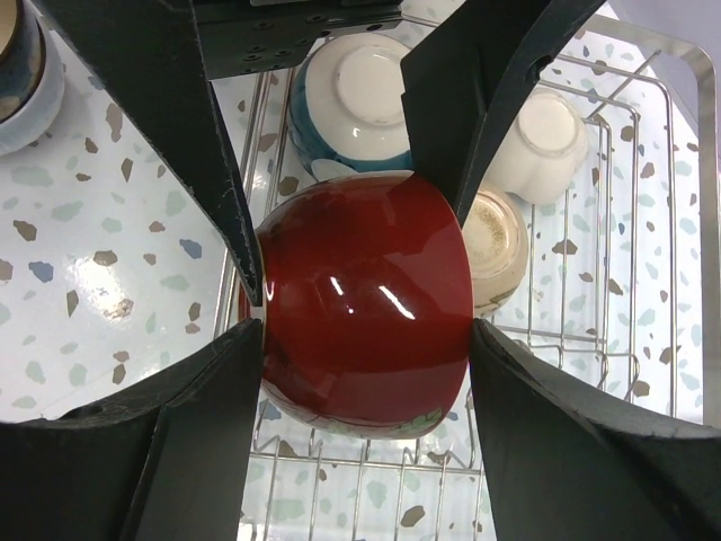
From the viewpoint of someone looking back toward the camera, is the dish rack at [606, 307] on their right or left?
Left.
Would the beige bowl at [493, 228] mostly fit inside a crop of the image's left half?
No.
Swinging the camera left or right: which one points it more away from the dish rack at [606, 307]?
Left.
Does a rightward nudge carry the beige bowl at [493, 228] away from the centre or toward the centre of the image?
Away from the centre.
